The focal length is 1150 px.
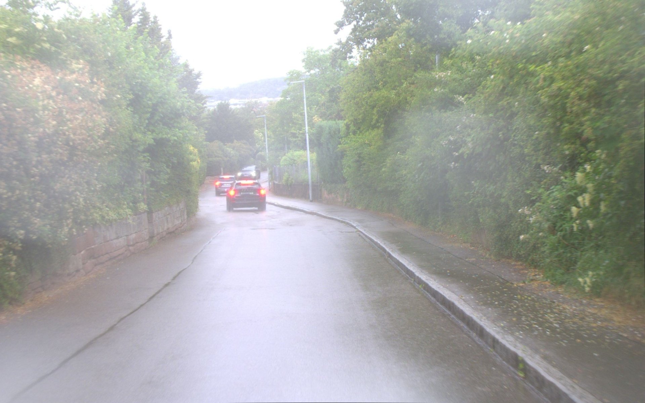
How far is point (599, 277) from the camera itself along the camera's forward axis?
41.8 ft

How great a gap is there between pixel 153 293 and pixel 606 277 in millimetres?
7262

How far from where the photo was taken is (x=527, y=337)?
1051 centimetres

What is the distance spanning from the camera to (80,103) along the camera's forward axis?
50.5 ft

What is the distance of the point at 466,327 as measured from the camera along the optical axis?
1261cm

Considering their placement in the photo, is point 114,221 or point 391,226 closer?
point 114,221

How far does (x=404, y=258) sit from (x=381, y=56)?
49.3 ft

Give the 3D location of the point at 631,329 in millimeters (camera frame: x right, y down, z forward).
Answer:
(2849, 1206, 10538)

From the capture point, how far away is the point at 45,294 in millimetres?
15516

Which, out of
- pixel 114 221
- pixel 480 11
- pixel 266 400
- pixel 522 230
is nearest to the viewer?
pixel 266 400

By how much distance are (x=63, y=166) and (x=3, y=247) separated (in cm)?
190

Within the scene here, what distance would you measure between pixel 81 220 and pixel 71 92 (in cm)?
179

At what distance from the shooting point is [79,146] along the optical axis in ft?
48.3

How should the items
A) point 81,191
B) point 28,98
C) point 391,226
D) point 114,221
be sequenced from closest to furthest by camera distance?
point 28,98
point 81,191
point 114,221
point 391,226

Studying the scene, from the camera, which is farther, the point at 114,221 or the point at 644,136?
the point at 114,221

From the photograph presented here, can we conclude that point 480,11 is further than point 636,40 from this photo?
Yes

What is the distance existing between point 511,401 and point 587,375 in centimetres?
58

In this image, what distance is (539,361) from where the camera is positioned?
9.18 metres

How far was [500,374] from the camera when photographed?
9.79 meters

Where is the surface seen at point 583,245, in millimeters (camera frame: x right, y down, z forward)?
(3058, 552, 13397)

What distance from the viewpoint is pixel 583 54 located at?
32.7 feet

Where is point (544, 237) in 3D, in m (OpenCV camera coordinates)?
(3.13, 0.56, 16.07)

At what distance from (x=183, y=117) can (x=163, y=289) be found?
11.5 m
